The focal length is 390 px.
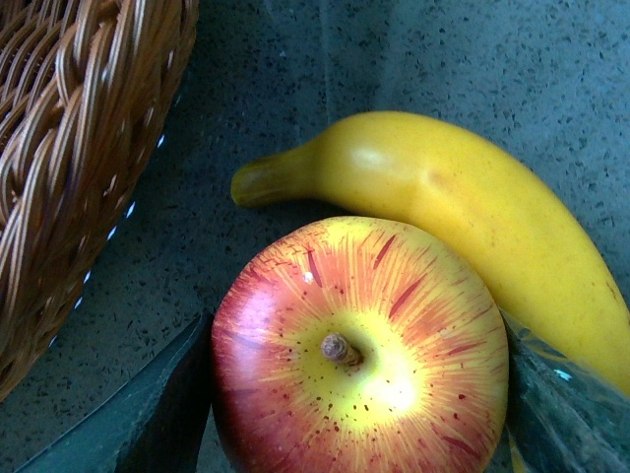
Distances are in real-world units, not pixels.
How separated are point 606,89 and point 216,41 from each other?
0.513 ft

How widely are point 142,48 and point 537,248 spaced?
10.7cm

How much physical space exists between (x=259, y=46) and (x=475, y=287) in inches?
5.33

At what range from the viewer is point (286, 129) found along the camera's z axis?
0.156 meters

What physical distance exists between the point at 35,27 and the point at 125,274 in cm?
10.2

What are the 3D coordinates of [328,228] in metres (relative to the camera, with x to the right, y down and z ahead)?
(0.003, -0.003, 0.084)

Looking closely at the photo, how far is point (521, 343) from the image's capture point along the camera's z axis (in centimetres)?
8.1

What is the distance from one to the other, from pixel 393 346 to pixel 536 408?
0.030 meters

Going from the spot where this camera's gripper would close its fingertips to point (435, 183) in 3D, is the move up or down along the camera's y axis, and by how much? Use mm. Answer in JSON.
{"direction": "up", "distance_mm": 38}

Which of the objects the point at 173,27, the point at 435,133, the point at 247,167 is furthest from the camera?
the point at 247,167

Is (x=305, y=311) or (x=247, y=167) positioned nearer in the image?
(x=305, y=311)

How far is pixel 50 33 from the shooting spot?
0.148 metres

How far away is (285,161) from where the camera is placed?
0.453 ft

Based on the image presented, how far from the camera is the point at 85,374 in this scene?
0.149 metres

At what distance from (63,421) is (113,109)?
0.128 metres

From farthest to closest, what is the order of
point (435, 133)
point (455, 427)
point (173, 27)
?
1. point (435, 133)
2. point (173, 27)
3. point (455, 427)

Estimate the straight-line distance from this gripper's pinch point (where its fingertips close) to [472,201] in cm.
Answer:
4.8

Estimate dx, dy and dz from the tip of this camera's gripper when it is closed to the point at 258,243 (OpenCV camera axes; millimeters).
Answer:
(-30, -20, 48)

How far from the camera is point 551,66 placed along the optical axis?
0.497ft

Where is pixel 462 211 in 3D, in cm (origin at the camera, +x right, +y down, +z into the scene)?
(4.1, -0.8, 10.9)

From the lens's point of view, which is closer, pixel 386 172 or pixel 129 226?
pixel 386 172

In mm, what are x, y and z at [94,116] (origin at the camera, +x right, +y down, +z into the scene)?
(-45, -25, 79)

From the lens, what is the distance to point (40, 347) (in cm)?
14.0

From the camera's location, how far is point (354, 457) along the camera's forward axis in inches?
2.79

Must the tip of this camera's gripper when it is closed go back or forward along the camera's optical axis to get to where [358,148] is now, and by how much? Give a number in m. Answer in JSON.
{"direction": "forward", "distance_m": 0.021}

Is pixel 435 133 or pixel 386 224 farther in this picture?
pixel 435 133

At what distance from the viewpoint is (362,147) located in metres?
0.122
